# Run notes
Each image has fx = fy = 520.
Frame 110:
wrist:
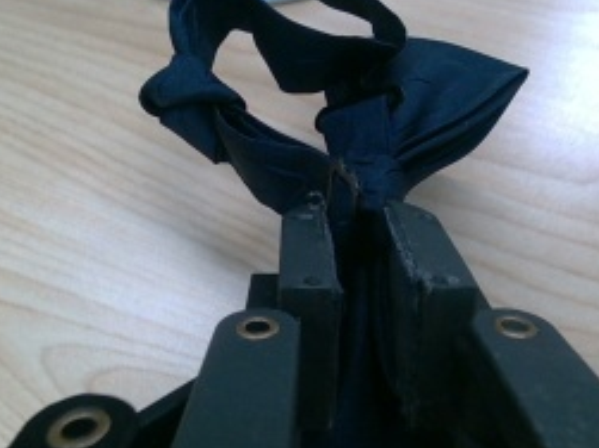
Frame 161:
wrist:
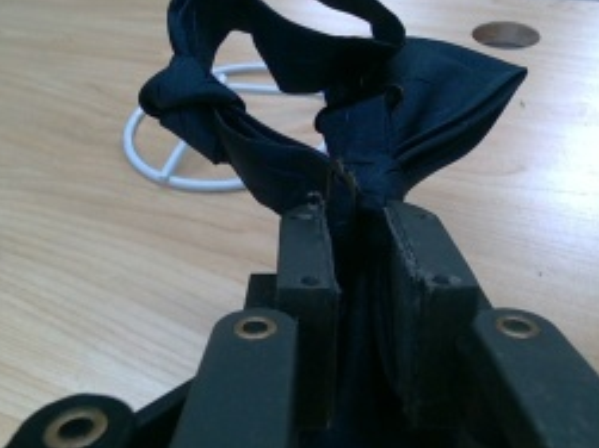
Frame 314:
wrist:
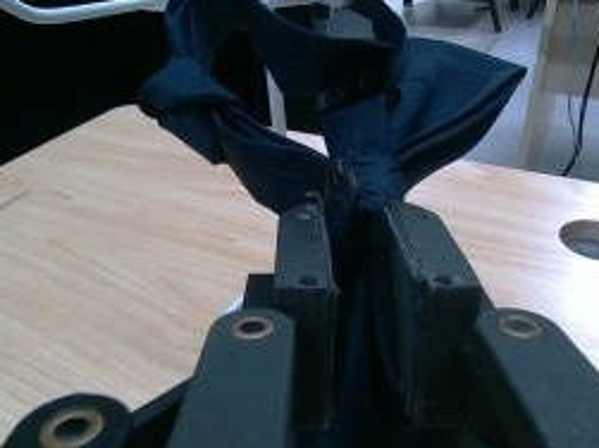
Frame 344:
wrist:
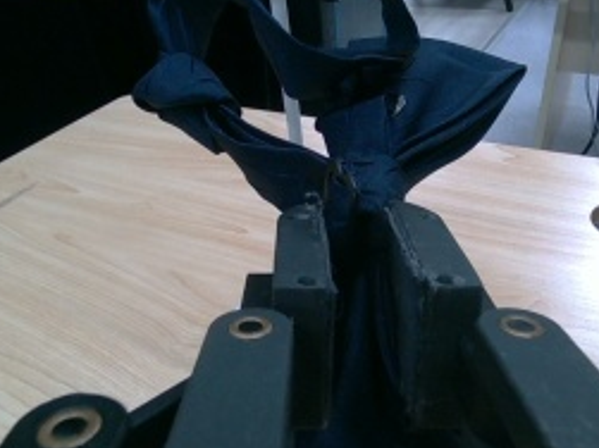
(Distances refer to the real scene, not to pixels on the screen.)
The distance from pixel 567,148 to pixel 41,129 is 142.3 centimetres.
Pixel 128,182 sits 46.1 centimetres from the camera.
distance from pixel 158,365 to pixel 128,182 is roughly 21.9 centimetres
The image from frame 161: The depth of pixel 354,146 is 12.1 centimetres.
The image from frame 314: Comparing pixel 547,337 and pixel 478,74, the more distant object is pixel 478,74.
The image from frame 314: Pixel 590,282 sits 33.1 centimetres from the camera.
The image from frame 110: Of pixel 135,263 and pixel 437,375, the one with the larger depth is pixel 135,263.
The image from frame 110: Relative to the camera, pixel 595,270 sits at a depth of 14.2 centimetres.
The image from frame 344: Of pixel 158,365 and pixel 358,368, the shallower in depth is pixel 358,368.
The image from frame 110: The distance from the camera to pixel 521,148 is 16.8 centimetres.
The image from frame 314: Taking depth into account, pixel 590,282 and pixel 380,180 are 28.3 centimetres apart.
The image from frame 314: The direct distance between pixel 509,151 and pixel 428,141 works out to 179.8 centimetres.
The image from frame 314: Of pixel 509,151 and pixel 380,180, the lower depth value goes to pixel 380,180.
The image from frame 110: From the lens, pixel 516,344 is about 6.7 centimetres away.
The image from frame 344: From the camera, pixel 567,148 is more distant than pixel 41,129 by 31.6 centimetres.
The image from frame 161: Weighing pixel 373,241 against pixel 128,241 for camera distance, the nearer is pixel 373,241.
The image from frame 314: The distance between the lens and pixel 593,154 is 165.0 centimetres.
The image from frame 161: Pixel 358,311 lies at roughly 9.7 centimetres from the camera.
